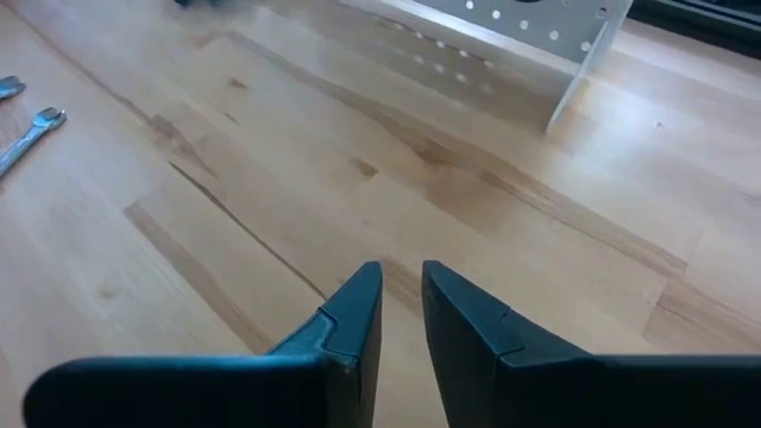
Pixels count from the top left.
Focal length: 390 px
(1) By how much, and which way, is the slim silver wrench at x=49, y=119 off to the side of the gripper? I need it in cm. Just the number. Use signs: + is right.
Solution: -27.0
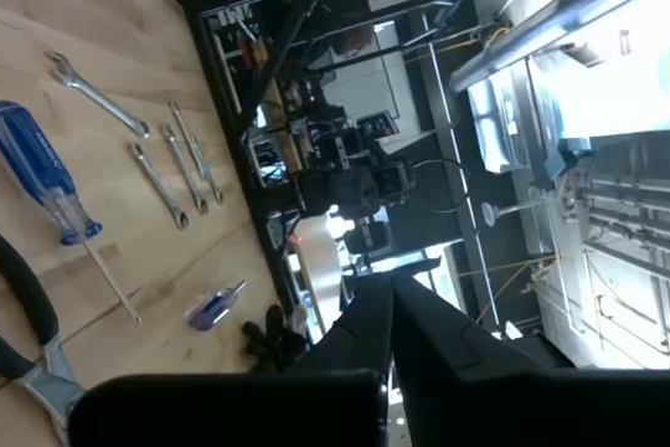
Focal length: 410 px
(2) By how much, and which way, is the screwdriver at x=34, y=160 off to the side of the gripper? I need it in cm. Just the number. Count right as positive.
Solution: -21.0
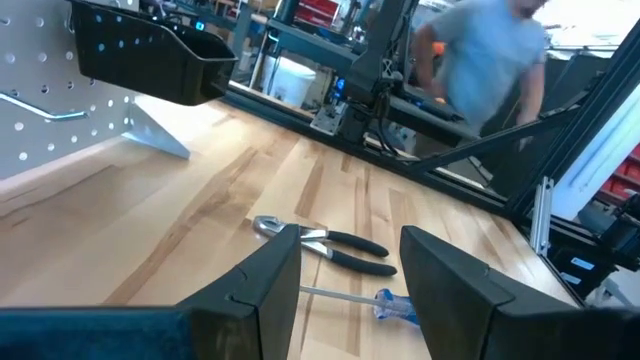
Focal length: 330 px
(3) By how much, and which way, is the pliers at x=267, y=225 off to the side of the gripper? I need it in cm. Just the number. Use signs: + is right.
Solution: -6.6
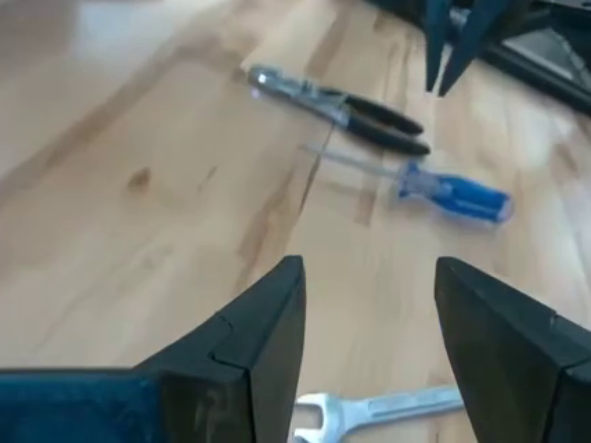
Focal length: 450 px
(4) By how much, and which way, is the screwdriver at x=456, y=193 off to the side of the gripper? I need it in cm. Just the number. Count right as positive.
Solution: 7.7
